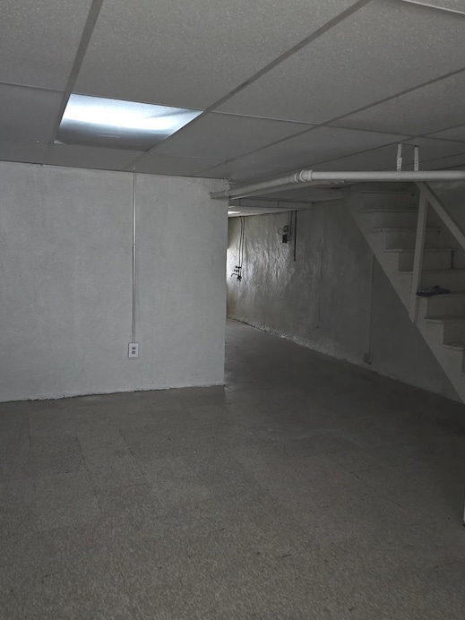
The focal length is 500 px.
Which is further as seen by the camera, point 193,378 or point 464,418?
point 193,378

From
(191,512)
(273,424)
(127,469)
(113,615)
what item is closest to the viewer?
(113,615)

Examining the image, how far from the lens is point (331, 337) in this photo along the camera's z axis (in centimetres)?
713

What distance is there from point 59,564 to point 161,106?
89.2 inches

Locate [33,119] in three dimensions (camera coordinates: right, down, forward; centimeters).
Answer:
(-114, -109, 292)

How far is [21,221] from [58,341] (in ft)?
3.75

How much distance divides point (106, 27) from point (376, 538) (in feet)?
8.44

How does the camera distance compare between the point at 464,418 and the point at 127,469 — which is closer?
the point at 127,469

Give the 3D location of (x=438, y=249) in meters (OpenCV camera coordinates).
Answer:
(2.04, -0.60, 4.99)

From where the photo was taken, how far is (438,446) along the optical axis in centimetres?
384

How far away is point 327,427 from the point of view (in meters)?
4.18

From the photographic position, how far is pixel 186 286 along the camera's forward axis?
17.1 feet

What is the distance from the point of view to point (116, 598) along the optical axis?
2081mm

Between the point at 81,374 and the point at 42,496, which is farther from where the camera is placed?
the point at 81,374

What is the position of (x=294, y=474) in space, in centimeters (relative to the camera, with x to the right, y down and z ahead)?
(41, 108, 329)

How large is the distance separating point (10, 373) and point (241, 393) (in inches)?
87.1

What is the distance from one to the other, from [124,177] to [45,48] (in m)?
2.99

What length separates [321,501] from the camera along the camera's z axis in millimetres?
2938

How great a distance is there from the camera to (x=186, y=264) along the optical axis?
5.20 meters

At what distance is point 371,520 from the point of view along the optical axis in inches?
108

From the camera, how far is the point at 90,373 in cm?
494

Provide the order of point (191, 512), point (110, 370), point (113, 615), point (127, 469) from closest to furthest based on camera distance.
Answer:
point (113, 615) → point (191, 512) → point (127, 469) → point (110, 370)

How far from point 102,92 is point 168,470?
2.28 m
